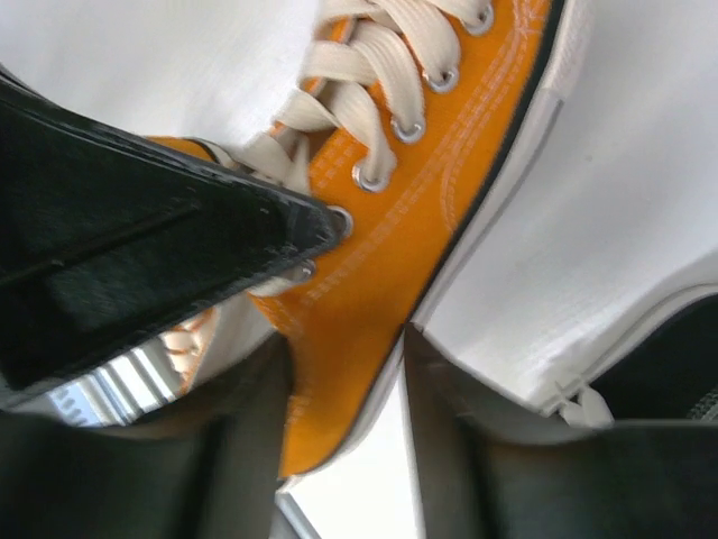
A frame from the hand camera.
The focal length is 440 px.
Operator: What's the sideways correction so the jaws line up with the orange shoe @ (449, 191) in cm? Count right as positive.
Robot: 3.1
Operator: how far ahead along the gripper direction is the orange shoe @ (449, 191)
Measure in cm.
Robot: 2.2
